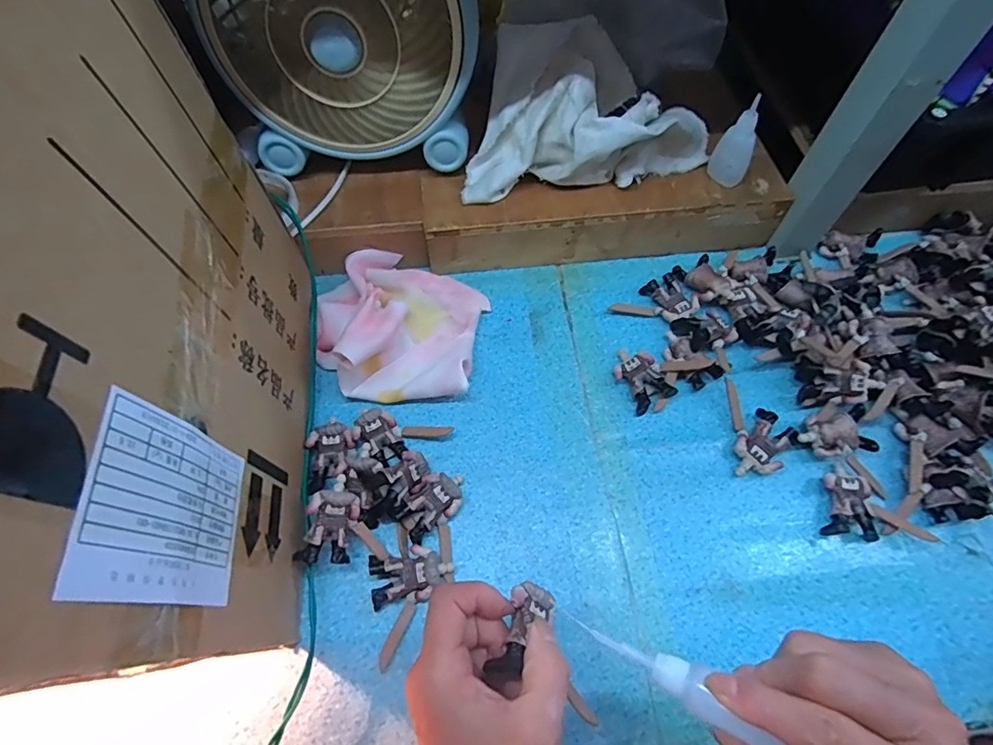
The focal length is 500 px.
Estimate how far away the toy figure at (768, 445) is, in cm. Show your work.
Endpoints: (763, 408), (763, 475)
Real span ≈ 5.5 cm
Span in the image = 475 − 408 = 67 px
Depth = focal length × real span / span in the image = 500 × 5.5 / 67 = 41.0 cm
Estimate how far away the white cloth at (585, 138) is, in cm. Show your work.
Endpoints: (467, 165), (708, 135)
Real span ≈ 22.0 cm
Span in the image = √((708 − 467)² + (165 − 135)²) = 243 px
Depth = focal length × real span / span in the image = 500 × 22.0 / 243 = 45.3 cm
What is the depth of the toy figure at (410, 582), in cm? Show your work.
Endpoints: (371, 591), (451, 572)
Real span ≈ 6.0 cm
Span in the image = √((451 − 371)² + (591 − 572)²) = 82 px
Depth = focal length × real span / span in the image = 500 × 6.0 / 82 = 36.6 cm
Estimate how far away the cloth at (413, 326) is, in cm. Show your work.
Endpoints: (318, 308), (490, 308)
Real span ≈ 15.2 cm
Span in the image = 490 − 318 = 172 px
Depth = focal length × real span / span in the image = 500 × 15.2 / 172 = 44.2 cm
